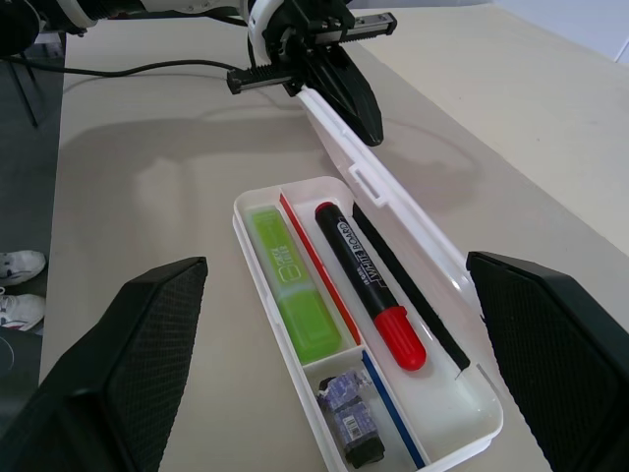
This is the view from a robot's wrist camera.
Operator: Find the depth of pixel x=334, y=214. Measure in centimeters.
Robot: Approximately 26.6 centimeters.
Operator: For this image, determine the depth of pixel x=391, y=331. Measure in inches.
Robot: Approximately 8.3 inches.
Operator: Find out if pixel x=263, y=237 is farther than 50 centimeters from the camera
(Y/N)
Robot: N.
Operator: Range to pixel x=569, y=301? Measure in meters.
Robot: Approximately 0.068 meters.
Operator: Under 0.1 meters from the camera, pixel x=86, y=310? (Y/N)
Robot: N.
